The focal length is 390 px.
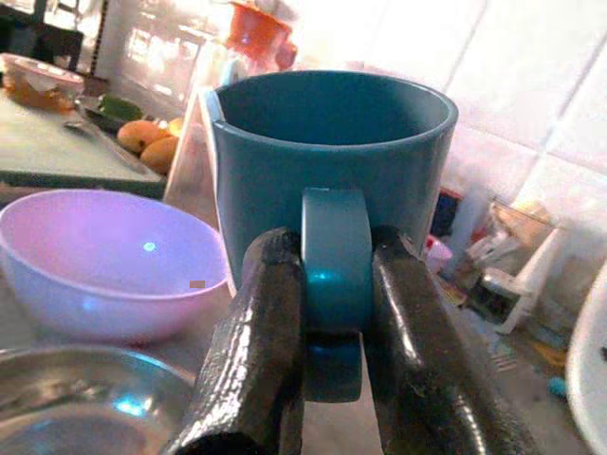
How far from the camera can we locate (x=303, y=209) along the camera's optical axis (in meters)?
0.09

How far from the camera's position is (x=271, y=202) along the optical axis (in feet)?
0.32

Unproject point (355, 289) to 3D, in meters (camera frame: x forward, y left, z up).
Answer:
(0.072, -0.010, -0.013)

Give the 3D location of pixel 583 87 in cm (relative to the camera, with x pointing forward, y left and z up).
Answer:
(56.9, -41.5, 20.0)

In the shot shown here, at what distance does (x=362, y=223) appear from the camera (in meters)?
0.08

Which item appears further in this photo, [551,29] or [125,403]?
[551,29]

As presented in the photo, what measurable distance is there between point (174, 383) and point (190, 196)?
0.27 meters

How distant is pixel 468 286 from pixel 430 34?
454 millimetres

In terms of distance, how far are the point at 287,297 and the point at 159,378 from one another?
180 millimetres

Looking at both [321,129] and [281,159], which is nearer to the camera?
[281,159]

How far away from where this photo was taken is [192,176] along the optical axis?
0.44 metres

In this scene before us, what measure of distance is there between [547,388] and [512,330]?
110 mm

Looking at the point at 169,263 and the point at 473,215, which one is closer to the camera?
the point at 169,263

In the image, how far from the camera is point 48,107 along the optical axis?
65.9cm

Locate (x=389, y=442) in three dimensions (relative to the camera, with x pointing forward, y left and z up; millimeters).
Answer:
(66, -15, -38)

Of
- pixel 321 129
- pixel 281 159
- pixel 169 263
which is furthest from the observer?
pixel 169 263

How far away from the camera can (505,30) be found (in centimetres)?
62.3

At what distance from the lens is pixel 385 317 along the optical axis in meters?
0.06

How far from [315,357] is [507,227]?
0.57 meters

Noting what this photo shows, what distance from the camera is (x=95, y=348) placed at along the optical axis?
202mm

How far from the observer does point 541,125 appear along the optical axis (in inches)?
23.62

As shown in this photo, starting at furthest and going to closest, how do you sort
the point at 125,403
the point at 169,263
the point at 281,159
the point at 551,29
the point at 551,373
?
the point at 551,29
the point at 551,373
the point at 169,263
the point at 125,403
the point at 281,159

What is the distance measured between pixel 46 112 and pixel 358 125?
0.69 meters
